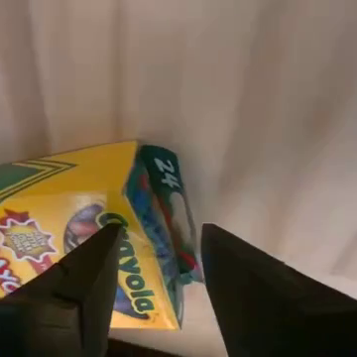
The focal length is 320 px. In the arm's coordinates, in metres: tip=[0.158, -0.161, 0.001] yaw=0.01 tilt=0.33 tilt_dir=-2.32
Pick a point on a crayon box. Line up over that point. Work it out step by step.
Crayon box: at (59, 243)
Spot straight below the gripper: (167, 234)
Error right in the image ~ -0.034 m
Error up in the image ~ 0.000 m
Image right, in the arm's axes = (cos(yaw), sin(yaw)) = (cos(0.01), sin(0.01)) = (1.000, 0.010)
Image up, in the arm's axes = (-sin(yaw), cos(yaw)) = (-0.010, 1.000)
Move = error right * image right + error up * image up = -0.034 * (1.000, 0.010) + 0.000 * (-0.010, 1.000) = (-0.034, 0.000) m
Goal = tip + move = (0.158, -0.161) + (-0.034, 0.000) = (0.124, -0.161) m
Length of the move = sqrt((-0.034)**2 + 0.000**2) = 0.034 m
Lined up to begin with (within 0.02 m)? 0.034 >= 0.02, so no
